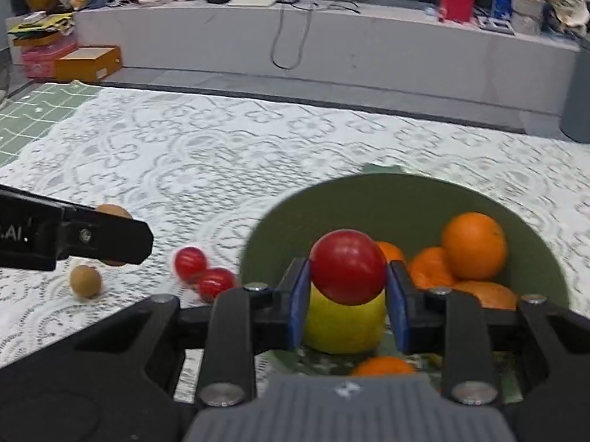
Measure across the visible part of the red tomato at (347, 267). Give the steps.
Real size ≈ 2.5 cm
Opposite edges: (347, 229), (347, 305)
Size in pixels = 305 - 229 = 76 px
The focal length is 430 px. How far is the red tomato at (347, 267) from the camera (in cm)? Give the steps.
Distance = focal length × real size / size in pixels = 430 × 2.5 / 76 = 14.1 cm
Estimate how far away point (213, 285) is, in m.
0.295
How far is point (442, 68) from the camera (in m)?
1.707
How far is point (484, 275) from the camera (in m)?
0.272
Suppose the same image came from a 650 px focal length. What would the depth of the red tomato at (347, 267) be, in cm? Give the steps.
Distance = focal length × real size / size in pixels = 650 × 2.5 / 76 = 21.4 cm
